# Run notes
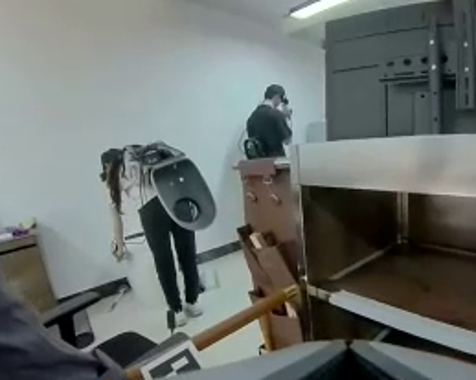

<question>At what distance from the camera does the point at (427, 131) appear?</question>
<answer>0.84 metres</answer>
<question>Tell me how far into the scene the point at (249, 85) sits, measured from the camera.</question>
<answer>3.19 metres</answer>
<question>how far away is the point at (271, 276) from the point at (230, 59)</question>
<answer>2.93 metres</answer>
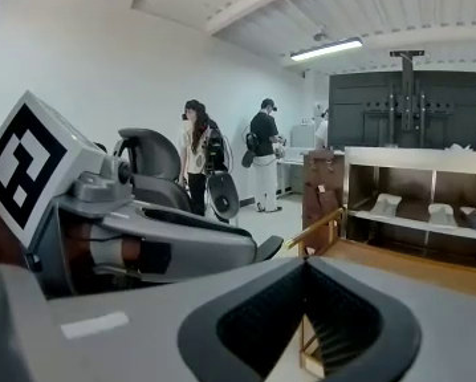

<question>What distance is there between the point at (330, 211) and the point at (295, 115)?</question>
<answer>3.45 metres</answer>
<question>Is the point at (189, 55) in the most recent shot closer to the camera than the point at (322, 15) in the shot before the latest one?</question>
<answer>yes</answer>
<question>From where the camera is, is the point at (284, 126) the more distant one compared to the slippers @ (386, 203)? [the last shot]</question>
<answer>yes</answer>
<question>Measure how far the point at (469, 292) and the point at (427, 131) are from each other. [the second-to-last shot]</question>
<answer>0.67 metres</answer>
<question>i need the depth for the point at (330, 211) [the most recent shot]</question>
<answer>0.92 metres</answer>
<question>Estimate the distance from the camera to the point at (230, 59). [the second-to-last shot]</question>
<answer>3.07 metres</answer>
